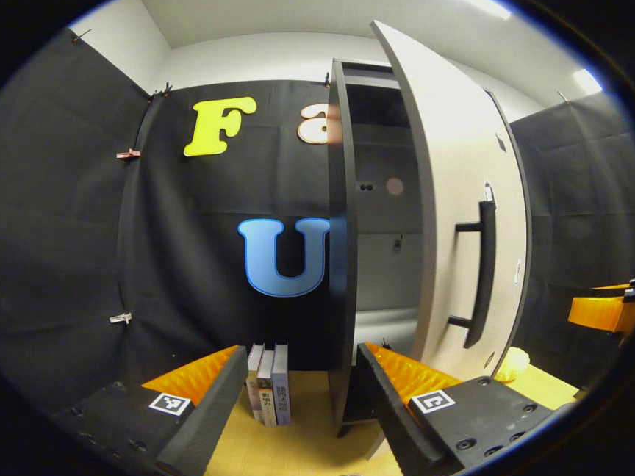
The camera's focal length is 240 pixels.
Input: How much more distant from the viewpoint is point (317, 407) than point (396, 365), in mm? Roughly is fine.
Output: 435 millimetres
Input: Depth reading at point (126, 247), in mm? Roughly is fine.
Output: 663 millimetres
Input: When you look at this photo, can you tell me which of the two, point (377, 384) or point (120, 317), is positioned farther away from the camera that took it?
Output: point (120, 317)
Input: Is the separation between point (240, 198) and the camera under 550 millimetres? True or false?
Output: false
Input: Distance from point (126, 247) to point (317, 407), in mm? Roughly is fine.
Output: 916 millimetres
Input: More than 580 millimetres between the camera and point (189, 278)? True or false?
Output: true
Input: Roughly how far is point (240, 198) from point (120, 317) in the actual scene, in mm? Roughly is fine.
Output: 700 millimetres
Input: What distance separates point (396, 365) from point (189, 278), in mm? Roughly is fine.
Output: 825 millimetres
